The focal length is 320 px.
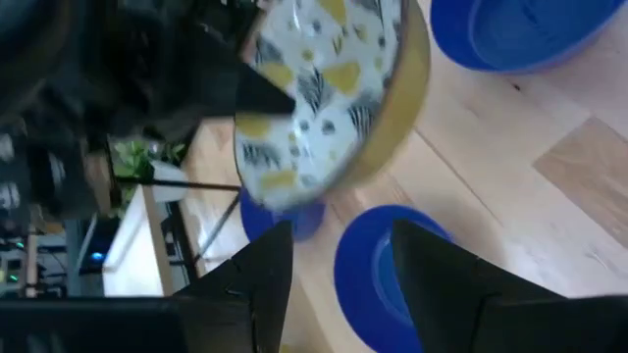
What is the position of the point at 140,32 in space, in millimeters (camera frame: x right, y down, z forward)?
(-78, -66, 141)

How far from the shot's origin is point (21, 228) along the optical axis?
13.7cm

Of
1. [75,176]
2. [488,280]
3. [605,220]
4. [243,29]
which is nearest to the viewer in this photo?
[488,280]

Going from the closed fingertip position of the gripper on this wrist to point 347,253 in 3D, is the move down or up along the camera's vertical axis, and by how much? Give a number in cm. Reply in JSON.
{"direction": "down", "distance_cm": 4.8}

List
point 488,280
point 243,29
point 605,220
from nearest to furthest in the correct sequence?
point 488,280 → point 605,220 → point 243,29

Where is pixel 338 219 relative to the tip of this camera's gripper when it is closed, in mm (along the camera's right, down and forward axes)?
(14, 25, 246)

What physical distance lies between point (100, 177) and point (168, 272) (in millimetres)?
197

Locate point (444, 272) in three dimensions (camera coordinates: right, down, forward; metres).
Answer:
(0.029, 0.021, 0.072)

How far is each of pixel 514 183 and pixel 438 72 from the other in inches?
4.70

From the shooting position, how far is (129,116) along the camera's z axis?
14.5cm

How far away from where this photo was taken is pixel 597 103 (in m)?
0.205

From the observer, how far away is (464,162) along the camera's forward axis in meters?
0.263

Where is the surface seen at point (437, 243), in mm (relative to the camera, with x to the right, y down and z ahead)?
(32, 17, 84)

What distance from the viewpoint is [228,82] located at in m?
0.167

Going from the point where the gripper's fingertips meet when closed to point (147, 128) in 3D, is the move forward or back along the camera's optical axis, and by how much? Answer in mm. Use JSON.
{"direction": "forward", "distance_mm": 44}

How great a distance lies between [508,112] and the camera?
24.2 cm

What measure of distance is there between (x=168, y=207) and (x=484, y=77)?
25.14 inches

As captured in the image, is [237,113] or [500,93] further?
[500,93]

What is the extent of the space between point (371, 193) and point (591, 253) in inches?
6.95

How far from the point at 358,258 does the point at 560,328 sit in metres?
0.259

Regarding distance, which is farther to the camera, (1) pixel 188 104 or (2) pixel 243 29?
(2) pixel 243 29

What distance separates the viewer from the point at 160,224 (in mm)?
364

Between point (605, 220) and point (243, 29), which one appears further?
point (243, 29)

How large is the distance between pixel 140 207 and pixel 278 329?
1.191 feet

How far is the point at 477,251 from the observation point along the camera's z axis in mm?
249

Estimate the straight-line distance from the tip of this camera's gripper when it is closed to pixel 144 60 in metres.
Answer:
0.121

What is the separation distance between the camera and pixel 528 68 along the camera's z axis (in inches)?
7.88
